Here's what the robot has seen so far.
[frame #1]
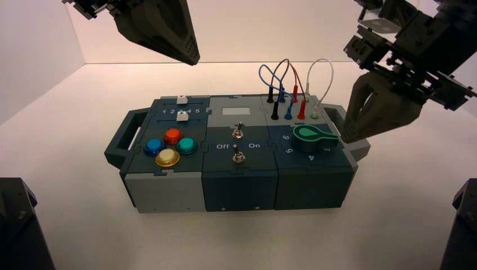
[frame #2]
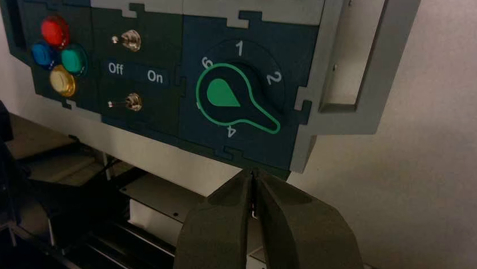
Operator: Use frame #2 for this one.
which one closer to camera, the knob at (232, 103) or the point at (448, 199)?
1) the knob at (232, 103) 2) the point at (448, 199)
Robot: 1)
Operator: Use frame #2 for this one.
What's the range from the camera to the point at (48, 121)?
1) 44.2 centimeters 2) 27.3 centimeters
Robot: 1)
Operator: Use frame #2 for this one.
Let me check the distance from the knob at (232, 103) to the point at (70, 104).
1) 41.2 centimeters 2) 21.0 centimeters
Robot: 2)
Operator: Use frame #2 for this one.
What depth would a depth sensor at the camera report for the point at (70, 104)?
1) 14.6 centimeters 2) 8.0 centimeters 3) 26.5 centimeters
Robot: 3)
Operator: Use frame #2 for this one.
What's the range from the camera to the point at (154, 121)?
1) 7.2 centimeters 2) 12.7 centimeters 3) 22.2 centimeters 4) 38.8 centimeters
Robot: 3)
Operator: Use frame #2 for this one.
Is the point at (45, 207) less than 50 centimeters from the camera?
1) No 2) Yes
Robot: 2)
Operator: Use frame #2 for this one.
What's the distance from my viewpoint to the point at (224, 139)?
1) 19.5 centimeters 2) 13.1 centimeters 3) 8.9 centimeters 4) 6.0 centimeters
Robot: 1)
